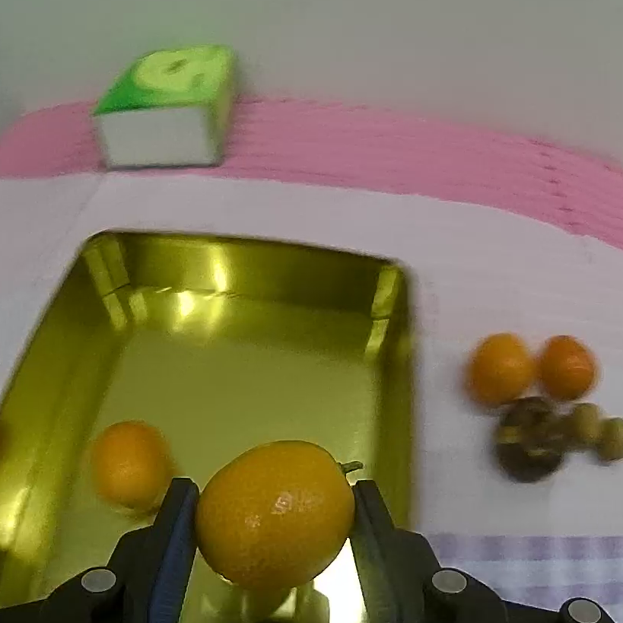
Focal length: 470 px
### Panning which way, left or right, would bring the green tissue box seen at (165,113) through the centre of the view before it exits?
left

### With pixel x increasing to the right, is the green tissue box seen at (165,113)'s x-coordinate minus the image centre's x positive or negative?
negative

